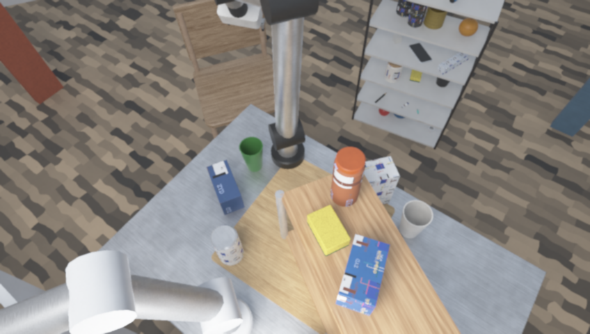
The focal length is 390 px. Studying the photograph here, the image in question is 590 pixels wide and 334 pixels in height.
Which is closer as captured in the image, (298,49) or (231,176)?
(298,49)

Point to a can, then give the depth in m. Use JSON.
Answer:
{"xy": [227, 244], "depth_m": 0.921}

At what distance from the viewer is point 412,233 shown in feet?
3.31

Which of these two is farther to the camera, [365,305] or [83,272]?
[365,305]

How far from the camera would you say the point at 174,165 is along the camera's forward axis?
7.592ft

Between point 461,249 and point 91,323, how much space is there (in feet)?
2.90

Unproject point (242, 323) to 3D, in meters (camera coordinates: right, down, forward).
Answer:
(-0.124, 0.369, 0.907)

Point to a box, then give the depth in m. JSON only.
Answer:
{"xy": [363, 275], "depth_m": 0.680}

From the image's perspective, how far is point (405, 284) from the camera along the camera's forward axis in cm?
74.5

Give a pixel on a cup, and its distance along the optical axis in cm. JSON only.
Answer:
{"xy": [252, 149], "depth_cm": 115.8}

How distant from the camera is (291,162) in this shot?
114.6 centimetres

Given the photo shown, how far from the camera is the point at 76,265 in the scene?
52.7 centimetres

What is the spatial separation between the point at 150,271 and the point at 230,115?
1045mm

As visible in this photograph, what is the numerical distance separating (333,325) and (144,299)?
500mm

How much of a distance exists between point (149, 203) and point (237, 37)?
1.18 metres

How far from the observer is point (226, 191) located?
1.05m

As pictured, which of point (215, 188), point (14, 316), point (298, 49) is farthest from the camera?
point (215, 188)

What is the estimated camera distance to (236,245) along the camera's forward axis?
939mm

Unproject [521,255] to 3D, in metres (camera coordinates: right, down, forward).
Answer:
(1.160, 0.451, 1.974)

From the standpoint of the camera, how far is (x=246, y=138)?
43.99 inches
